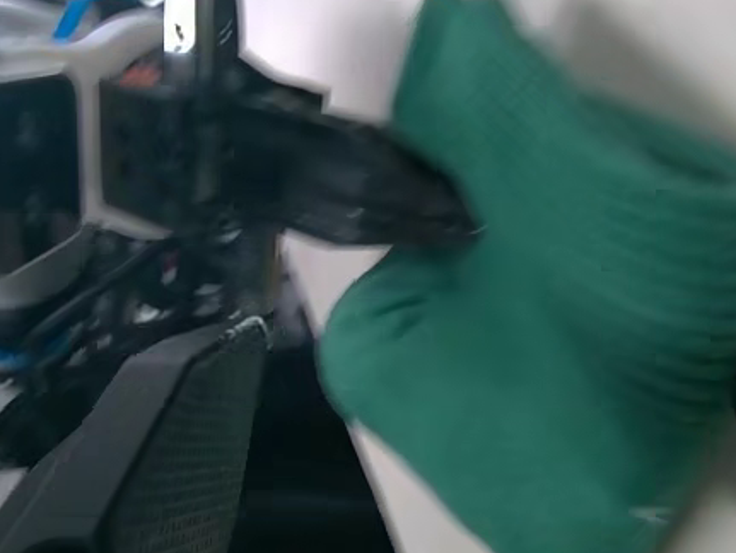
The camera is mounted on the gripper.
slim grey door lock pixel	Not found
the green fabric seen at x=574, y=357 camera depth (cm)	10.5
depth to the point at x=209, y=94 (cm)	16.7
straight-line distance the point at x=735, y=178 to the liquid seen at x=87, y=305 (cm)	Can't see any liquid
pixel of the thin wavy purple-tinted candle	Not in frame
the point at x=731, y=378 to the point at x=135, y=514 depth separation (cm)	2.4
